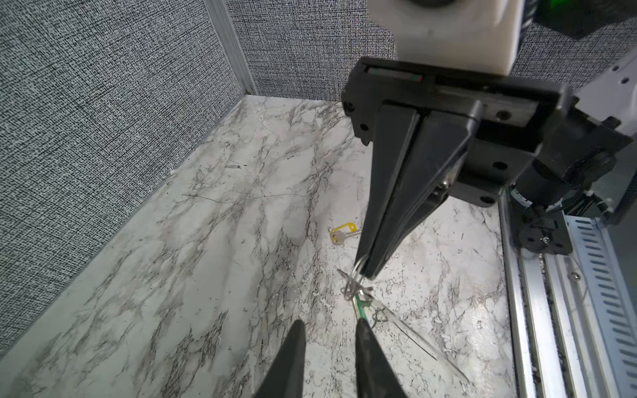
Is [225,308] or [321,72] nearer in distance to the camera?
[225,308]

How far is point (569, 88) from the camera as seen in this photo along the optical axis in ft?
0.312

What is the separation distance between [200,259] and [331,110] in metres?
0.468

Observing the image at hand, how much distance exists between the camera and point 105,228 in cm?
47.4

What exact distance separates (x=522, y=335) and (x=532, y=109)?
0.308 m

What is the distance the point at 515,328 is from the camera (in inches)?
11.30

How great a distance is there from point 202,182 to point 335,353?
440 mm

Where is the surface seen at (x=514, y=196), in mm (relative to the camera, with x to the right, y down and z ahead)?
(317, -14, 378)

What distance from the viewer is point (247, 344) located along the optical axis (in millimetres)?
314

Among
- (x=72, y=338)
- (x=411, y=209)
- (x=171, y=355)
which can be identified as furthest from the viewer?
(x=72, y=338)

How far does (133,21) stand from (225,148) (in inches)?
11.25

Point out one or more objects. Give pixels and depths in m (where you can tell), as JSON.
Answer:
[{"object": "green-tagged key", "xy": [358, 305]}, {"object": "yellow-tagged key", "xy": [342, 232], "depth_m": 0.391}]

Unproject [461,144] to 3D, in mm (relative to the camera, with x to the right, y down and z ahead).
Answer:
(59, -25, 98)

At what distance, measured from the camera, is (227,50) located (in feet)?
2.240

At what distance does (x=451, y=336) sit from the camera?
11.38 inches

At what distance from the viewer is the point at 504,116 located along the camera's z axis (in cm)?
10.7

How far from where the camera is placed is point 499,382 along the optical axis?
10.15 inches
